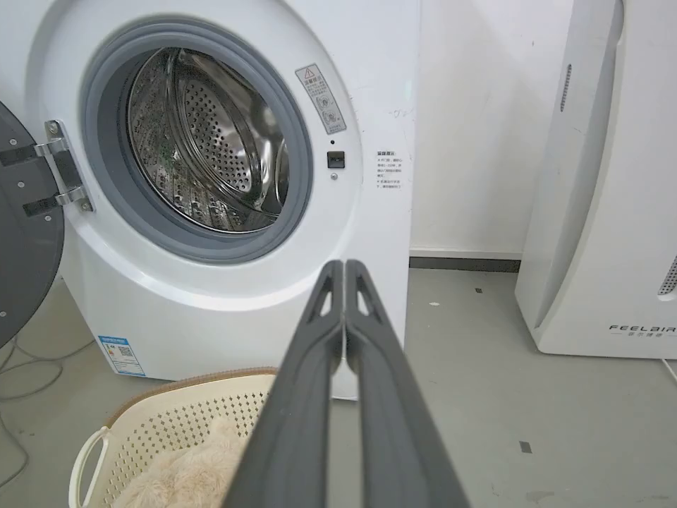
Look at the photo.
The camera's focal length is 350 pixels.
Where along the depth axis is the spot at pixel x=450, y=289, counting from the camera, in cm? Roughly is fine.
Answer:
98 centimetres
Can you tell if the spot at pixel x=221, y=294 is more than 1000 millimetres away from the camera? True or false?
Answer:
False
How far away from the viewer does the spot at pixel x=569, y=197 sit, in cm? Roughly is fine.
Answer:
60 centimetres
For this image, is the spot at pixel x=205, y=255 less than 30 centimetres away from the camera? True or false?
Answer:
False
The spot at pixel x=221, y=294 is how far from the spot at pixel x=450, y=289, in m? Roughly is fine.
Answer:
0.65 metres
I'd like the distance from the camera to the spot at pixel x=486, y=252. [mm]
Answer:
997 millimetres
